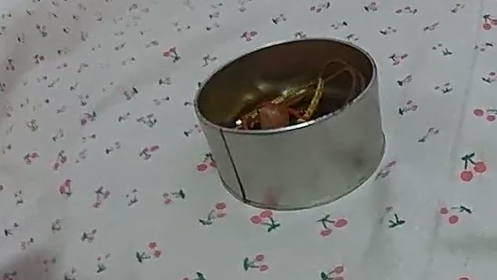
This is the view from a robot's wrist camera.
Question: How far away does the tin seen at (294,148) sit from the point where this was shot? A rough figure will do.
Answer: 20 centimeters.

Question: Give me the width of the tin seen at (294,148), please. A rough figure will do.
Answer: 9 centimeters.

